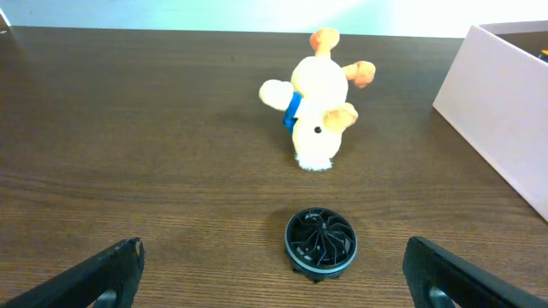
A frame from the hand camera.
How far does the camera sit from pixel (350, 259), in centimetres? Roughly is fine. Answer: 19
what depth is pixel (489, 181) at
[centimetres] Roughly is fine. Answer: 27
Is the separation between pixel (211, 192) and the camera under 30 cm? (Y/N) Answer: Y
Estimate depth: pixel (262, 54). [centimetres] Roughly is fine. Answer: 47
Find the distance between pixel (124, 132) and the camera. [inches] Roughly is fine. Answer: 12
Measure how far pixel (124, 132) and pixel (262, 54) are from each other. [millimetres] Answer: 260
